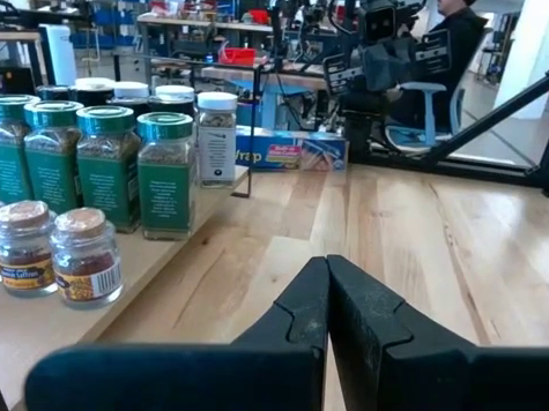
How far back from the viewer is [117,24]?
3848mm

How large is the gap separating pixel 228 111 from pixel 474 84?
4749mm

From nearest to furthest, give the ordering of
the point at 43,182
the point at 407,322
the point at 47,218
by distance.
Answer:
the point at 407,322 < the point at 47,218 < the point at 43,182

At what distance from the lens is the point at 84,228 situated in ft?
0.800

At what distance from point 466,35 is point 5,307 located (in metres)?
1.955

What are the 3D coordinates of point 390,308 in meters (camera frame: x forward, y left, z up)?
(0.070, -0.022, -0.020)

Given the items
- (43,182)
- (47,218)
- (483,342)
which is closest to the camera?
(47,218)

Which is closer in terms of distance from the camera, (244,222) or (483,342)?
(483,342)

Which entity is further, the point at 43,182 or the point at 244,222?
the point at 244,222

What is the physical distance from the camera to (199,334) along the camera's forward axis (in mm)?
305

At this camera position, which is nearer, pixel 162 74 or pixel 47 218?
pixel 47 218

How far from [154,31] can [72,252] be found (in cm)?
396.6

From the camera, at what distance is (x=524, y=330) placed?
1.061 feet

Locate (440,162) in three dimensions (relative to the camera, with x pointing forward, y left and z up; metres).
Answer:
(0.703, -0.320, 0.083)

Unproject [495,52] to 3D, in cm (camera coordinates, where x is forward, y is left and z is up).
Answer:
(409.9, -250.5, 173.7)

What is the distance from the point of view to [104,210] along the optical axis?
34.2 centimetres

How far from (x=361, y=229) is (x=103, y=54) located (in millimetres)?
4213

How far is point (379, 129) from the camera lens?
739mm

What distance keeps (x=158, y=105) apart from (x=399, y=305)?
0.345 metres

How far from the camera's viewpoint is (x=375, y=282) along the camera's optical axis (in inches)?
3.30

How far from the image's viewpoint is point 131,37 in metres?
3.956

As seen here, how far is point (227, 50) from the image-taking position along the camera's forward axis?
217.9 centimetres

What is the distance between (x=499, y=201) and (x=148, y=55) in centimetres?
365.7
